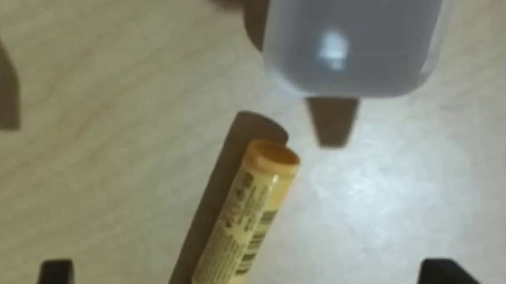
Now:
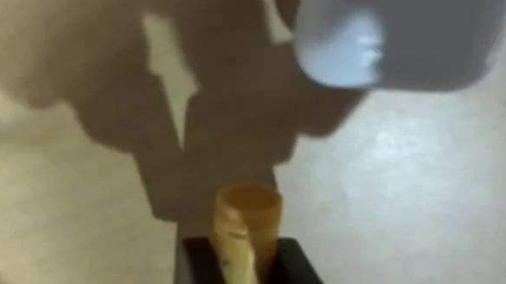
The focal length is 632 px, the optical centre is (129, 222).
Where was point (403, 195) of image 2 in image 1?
[366, 193]
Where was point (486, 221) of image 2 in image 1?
[439, 213]
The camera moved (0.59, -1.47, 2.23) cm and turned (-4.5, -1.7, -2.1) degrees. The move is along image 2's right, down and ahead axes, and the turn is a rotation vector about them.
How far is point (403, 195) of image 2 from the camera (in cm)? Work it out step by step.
Match in image 1: (366, 193)
Lens distortion: small
Corrected for the turn = (366, 193) rotated by (4.5, 1.7, 2.1) degrees = (391, 152)
Parallax in y = 152 - 195 = -43 px
Pixels from centre = 152 - 222 = -70 px
Depth = (focal length * move down - pixels from centre * move ahead) / parallax = (632 * (-1.47) - (-70) * 2.23) / (-43) = (-929.04 - (-156.1)) / (-43) = -772.94 / (-43) = 18.0 cm
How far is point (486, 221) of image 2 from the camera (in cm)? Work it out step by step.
Match in image 1: (439, 213)
Lens distortion: small
Corrected for the turn = (439, 213) rotated by (4.5, 1.7, 2.1) degrees = (465, 175)
Parallax in y = 175 - 221 = -46 px
Pixels from centre = 175 - 222 = -47 px
Depth = (focal length * move down - pixels from centre * move ahead) / parallax = (632 * (-1.47) - (-47) * 2.23) / (-46) = (-929.04 - (-104.81)) / (-46) = -824.23 / (-46) = 17.9 cm
